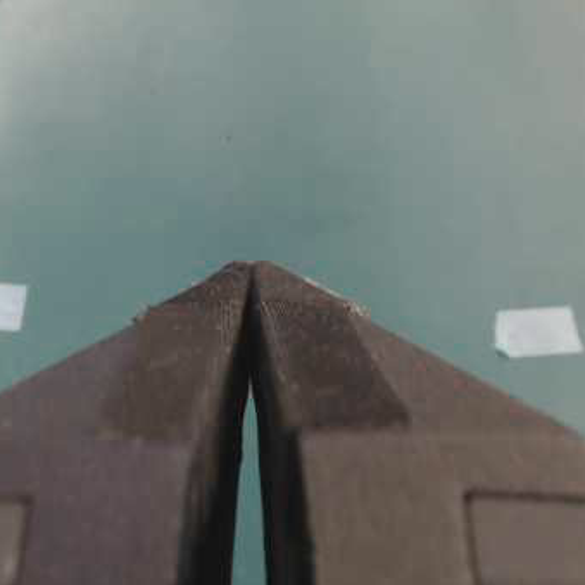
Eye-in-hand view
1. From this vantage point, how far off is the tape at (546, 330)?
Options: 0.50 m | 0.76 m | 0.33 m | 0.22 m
0.33 m
